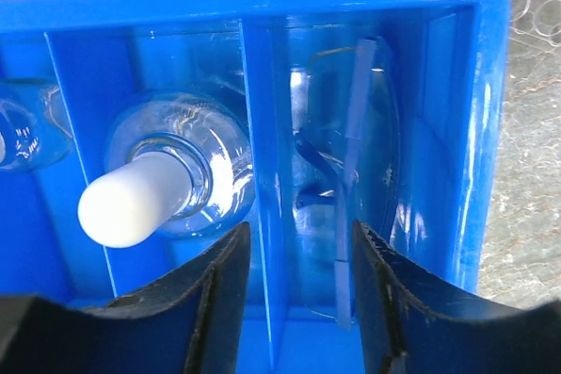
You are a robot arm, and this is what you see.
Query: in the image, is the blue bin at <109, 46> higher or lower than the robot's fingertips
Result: higher
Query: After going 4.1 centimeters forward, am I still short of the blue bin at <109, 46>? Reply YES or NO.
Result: YES
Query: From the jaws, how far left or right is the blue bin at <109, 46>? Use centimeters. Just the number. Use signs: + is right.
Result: -9.7
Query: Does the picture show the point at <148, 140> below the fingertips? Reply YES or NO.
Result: NO
